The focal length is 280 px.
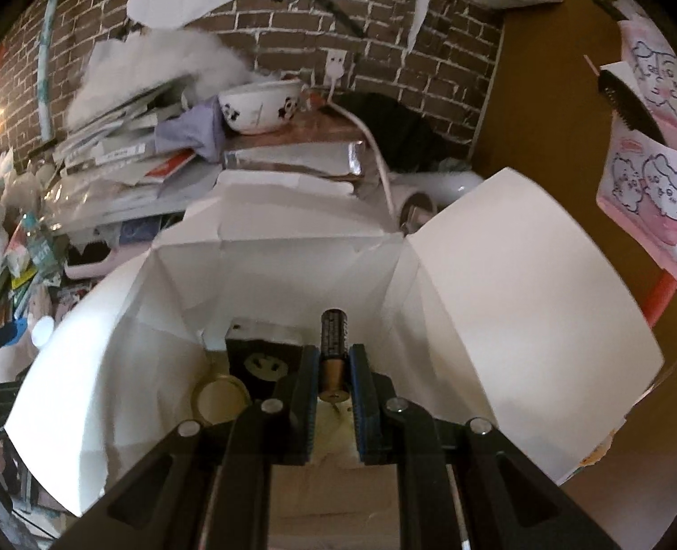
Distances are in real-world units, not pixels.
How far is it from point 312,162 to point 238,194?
129 millimetres

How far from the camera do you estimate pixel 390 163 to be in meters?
0.411

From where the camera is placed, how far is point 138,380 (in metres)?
0.105

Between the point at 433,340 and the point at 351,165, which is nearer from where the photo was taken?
the point at 433,340

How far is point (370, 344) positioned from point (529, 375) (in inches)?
5.63

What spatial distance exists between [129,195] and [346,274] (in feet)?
1.019

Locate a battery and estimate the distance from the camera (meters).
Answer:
(333, 352), 0.117 meters

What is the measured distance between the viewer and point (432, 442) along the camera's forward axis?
2.37 inches

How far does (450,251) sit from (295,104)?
28.3cm

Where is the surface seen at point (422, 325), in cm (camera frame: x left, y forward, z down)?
(-4.5, 14.2, 2.7)

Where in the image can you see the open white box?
[513, 265]

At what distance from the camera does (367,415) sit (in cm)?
7.5

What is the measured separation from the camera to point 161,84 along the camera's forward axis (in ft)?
0.933

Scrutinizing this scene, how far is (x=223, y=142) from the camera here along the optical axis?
0.316 metres

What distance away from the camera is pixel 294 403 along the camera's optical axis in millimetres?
80

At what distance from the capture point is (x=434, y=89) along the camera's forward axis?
0.499 meters

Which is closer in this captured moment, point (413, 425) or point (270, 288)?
point (413, 425)

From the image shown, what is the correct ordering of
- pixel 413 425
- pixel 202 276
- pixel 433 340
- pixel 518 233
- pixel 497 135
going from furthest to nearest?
pixel 497 135 > pixel 202 276 > pixel 433 340 > pixel 518 233 > pixel 413 425

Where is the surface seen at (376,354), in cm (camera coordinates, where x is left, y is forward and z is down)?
(-3.0, 20.3, 6.1)
